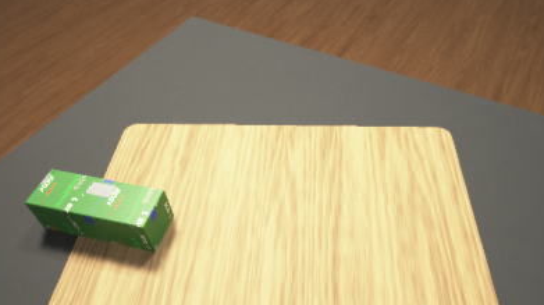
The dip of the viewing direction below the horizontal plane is 45°.
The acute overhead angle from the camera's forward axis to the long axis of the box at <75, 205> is 72°.
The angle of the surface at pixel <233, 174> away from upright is 90°.
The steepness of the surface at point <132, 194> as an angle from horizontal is 0°.
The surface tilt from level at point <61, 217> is 89°.
